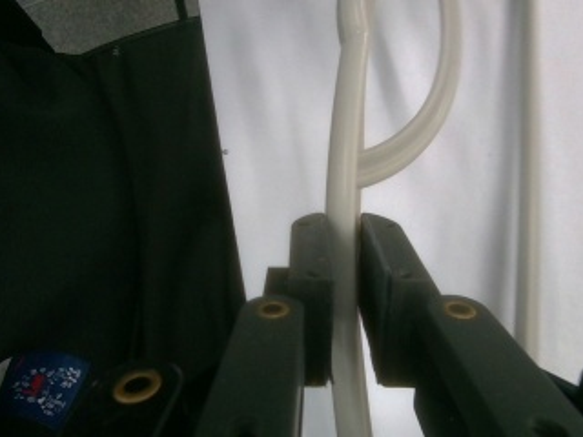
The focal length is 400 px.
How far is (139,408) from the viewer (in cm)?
5.0

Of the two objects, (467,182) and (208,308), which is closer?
(467,182)

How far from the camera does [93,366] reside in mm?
248

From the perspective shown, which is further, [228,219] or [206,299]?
[206,299]

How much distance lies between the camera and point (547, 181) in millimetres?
172

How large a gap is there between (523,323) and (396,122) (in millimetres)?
107

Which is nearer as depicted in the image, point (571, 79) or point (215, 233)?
point (571, 79)

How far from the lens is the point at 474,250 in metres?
0.172

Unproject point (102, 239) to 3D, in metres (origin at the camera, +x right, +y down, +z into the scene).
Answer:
(-0.122, 0.014, 0.261)

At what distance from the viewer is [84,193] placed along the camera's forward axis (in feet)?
0.868

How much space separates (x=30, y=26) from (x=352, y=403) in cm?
45.9

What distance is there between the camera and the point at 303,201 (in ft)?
0.641

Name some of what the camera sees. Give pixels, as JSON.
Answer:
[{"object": "hanger", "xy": [345, 182]}]

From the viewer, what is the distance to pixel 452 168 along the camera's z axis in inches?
7.21

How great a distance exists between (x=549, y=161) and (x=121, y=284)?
25.4 cm

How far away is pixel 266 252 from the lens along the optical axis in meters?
0.193

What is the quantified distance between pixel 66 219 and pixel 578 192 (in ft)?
0.921

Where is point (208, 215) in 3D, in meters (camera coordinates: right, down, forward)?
(-0.056, -0.002, 0.271)
